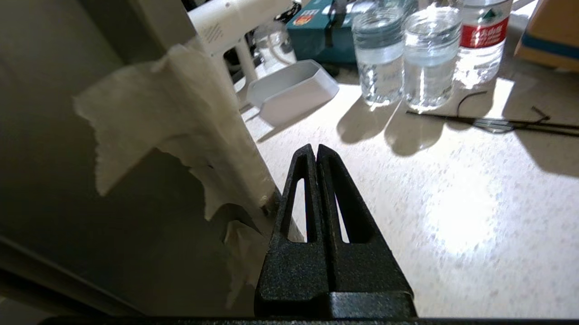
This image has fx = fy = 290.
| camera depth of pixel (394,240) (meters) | 0.32 |
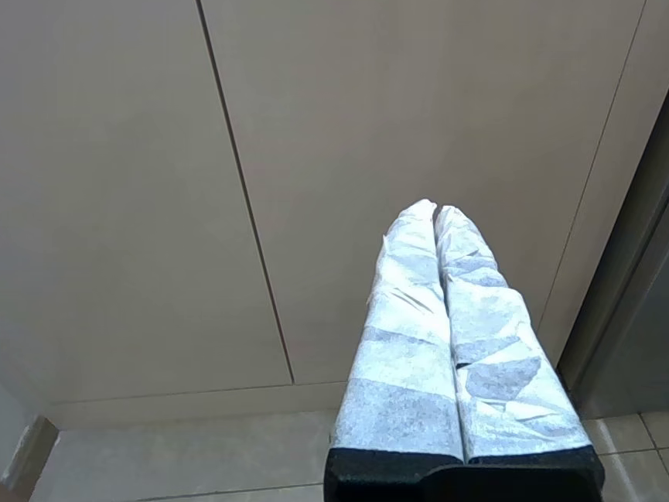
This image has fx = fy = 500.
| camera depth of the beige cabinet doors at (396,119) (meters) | 0.59 |
